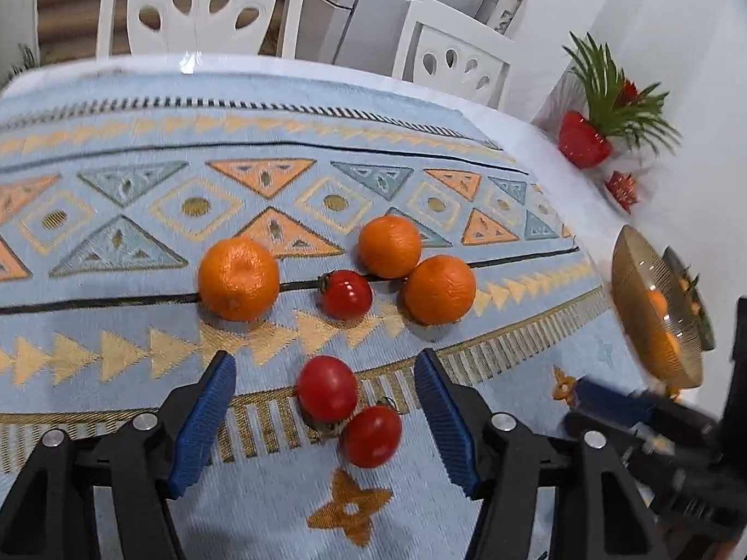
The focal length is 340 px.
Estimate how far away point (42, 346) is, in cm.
12.6
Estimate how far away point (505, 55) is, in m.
0.617
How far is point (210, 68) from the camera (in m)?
0.355
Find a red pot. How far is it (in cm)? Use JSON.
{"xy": [583, 146], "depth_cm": 59.3}
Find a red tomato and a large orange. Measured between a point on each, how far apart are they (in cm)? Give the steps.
Red tomato: pixel (324, 383), depth ≈ 14.6 cm
Large orange: pixel (239, 279), depth ≈ 15.6 cm
Offset in the image plane ≈ 6.1 cm
Depth offset = 15.6 - 14.6 = 1.0 cm
Total distance = √(offset in the image plane² + depth offset²) = √(6.1² + 1.0²) = 6.2 cm
